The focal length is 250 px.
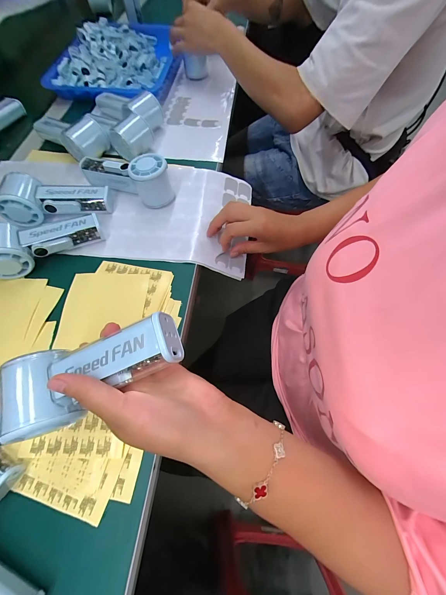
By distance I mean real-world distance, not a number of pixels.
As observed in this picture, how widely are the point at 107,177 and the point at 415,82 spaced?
58.7 centimetres

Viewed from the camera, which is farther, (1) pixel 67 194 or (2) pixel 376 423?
(1) pixel 67 194

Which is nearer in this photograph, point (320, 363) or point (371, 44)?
point (320, 363)

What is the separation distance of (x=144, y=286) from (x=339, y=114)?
43.3cm

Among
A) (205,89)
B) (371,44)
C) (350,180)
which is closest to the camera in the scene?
(371,44)

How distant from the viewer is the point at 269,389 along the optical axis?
44.3 centimetres

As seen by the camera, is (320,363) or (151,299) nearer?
(320,363)

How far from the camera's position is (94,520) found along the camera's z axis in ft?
0.76

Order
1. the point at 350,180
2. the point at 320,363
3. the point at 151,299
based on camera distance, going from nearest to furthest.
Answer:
1. the point at 320,363
2. the point at 151,299
3. the point at 350,180

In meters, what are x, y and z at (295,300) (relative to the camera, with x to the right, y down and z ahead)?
(0.117, 0.005, 0.398)

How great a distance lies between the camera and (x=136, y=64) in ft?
1.92

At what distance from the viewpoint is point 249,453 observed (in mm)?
169

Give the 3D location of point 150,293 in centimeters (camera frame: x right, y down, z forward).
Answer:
(-9.8, -0.5, 33.2)

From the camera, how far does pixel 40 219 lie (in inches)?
14.99

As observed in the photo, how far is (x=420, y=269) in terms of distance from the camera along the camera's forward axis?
0.17m

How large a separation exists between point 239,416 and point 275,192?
694 millimetres

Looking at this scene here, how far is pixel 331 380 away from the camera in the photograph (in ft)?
0.69

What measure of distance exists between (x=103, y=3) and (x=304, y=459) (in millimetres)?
1317

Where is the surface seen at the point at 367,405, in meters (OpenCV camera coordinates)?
(0.104, 0.078, 0.178)

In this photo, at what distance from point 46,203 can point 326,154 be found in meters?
0.64

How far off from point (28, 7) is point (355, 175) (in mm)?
1452

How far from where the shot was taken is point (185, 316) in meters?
0.32

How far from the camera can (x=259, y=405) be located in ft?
1.37
